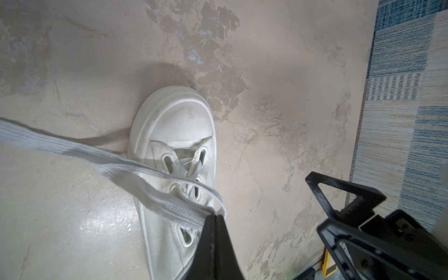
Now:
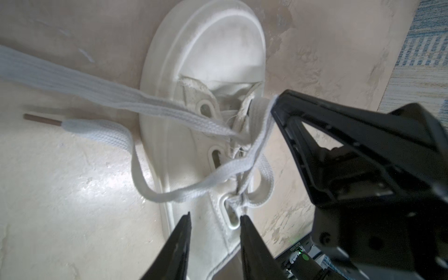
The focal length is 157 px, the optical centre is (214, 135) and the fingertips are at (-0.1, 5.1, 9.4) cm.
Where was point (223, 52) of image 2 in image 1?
[177, 123]
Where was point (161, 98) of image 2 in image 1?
[133, 158]
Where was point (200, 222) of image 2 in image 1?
[164, 242]
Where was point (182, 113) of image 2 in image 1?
[143, 169]
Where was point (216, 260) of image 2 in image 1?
[174, 274]
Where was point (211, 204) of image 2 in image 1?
[171, 227]
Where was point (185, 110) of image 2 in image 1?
[145, 167]
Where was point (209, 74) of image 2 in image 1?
[168, 137]
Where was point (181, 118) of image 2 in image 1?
[143, 171]
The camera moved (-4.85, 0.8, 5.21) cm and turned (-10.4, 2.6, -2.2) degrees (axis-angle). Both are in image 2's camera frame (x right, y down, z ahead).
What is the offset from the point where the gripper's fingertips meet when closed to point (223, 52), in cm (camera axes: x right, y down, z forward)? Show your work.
Match in image 1: (177, 123)
Lens distortion: small
Without the rotation = (177, 123) rotated by (10.4, -2.6, 2.2) degrees = (169, 92)
Disparity in x = 169 − 223 = -54 px
Pixels from centre = 169 − 214 = -45 px
Depth = (focal length × move right − pixels from centre × move ahead) ÷ disparity = (157 × (-4.85) − (-45) × 5.21) ÷ (-54) = (-761.45 − (-234.45)) ÷ (-54) = -527 ÷ (-54) = 9.8 cm
Right of the camera ≈ 0.6 cm
Down from the camera ≈ -4.8 cm
From the fingertips = (right, down, depth) − fingertips = (0.6, -4.8, 9.8) − (-0.1, 5.1, 9.4) = (0.7, -9.9, 0.4) cm
Would closing now pinch that exact spot? no
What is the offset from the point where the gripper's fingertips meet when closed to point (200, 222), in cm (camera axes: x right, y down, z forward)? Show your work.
Match in image 1: (164, 242)
Lens distortion: small
Without the rotation = (164, 242) rotated by (10.4, -2.6, 2.2) degrees = (158, 204)
Disparity in x = 158 − 200 = -42 px
Pixels from centre = 158 − 214 = -56 px
Depth = (focal length × move right − pixels from centre × move ahead) ÷ disparity = (157 × (-4.85) − (-56) × 5.21) ÷ (-42) = (-761.45 − (-291.76)) ÷ (-42) = -469.69 ÷ (-42) = 11.2 cm
Right of the camera ≈ -1.0 cm
Down from the camera ≈ 5.8 cm
From the fingertips = (right, down, depth) − fingertips = (-1.0, 5.8, 11.2) − (-0.1, 5.1, 9.4) = (-0.9, 0.7, 1.8) cm
Would closing now pinch that exact spot? maybe
